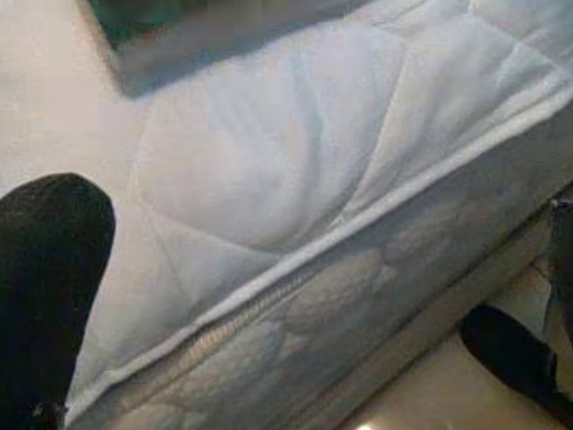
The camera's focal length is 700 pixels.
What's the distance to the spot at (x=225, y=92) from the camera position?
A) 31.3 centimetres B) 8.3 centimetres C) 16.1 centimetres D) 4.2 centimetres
A
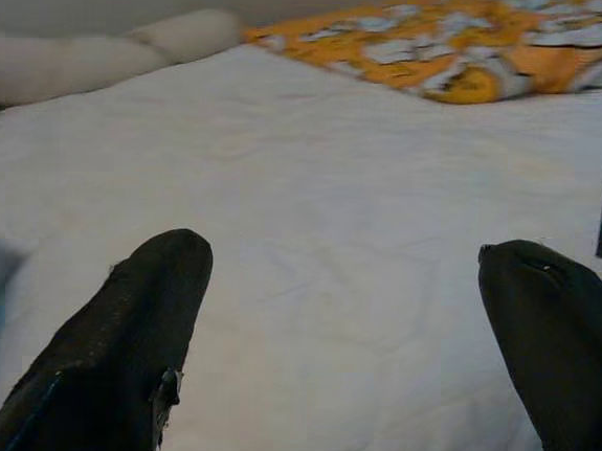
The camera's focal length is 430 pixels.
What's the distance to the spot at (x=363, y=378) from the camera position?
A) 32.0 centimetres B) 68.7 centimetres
A
